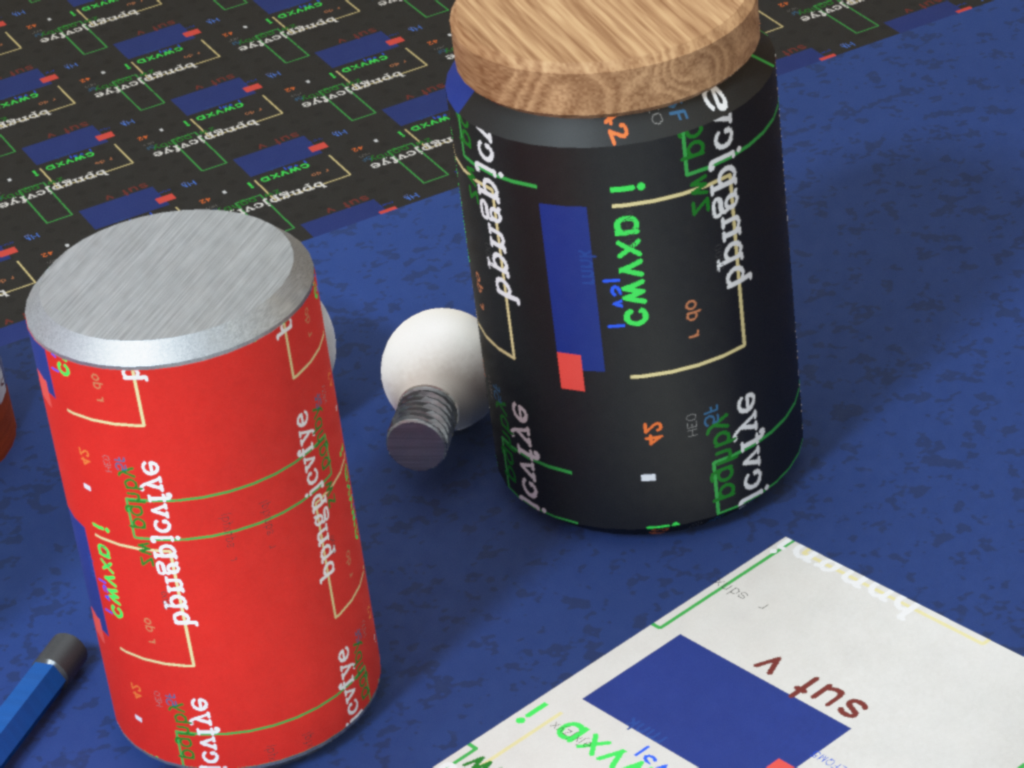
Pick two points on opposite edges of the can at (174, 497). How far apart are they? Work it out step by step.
Actual size: about 6.5 cm
Opposite edges: (70, 515), (347, 468)
Size in pixels = sqrt((347 - 70)^2 + (515 - 468)^2) = 281 px
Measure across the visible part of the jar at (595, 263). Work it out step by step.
Actual size: about 8.1 cm
Opposite edges: (471, 273), (789, 249)
Size in pixels = sqrt((789 - 471)^2 + (273 - 249)^2) = 319 px
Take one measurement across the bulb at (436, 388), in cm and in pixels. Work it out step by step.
Actual size: about 2.7 cm
Opposite edges: (385, 392), (485, 385)
Size in pixels = sqrt((485 - 385)^2 + (392 - 385)^2) = 100 px
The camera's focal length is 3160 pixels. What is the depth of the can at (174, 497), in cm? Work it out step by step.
Distance from the camera = focal length * actual size / size in pixels = 3160 * 6.5 / 281 = 73.1 cm
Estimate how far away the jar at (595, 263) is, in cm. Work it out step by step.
Distance from the camera = focal length * actual size / size in pixels = 3160 * 8.1 / 319 = 80.2 cm
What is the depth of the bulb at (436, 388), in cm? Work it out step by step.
Distance from the camera = focal length * actual size / size in pixels = 3160 * 2.7 / 100 = 85.3 cm
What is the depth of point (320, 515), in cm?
72.7
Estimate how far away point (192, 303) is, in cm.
70.0
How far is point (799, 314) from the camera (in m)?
0.901
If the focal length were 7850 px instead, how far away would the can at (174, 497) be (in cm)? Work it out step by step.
Distance from the camera = focal length * actual size / size in pixels = 7850 * 6.5 / 281 = 181.6 cm
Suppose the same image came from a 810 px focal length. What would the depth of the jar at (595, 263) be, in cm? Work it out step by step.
Distance from the camera = focal length * actual size / size in pixels = 810 * 8.1 / 319 = 20.6 cm
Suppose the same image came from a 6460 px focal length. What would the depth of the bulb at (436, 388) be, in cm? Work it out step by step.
Distance from the camera = focal length * actual size / size in pixels = 6460 * 2.7 / 100 = 174.4 cm
